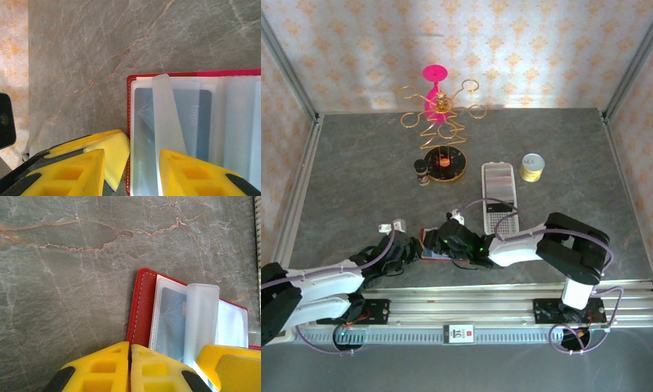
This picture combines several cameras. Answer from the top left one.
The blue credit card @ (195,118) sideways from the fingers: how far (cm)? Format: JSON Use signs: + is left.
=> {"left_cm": -3.4}
